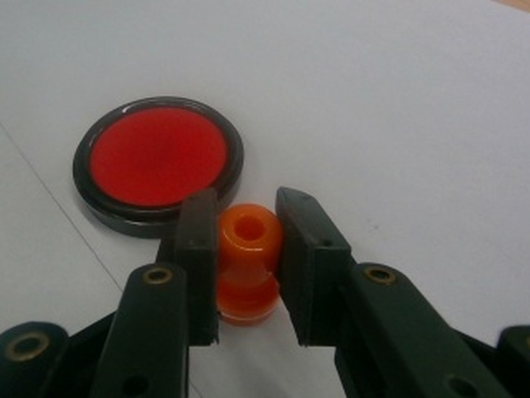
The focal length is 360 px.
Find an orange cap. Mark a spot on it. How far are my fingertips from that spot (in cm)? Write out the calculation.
Where the fingertips would meet: at (242, 226), depth ≈ 11.2 cm
Orange cap: at (250, 236), depth ≈ 9.7 cm
Ahead = object depth − fingertip depth = 9.7 − 11.2 = -1.5 cm
Right of the fingertips ≈ 0.1 cm
Down from the fingertips ≈ 0.2 cm
Distance = √(ahead² + right² + down²) = √((-1.5)² + 0.1² + 0.2²) = 1.5 cm
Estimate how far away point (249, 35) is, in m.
0.220
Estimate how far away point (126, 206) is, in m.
0.130
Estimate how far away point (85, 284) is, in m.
0.126
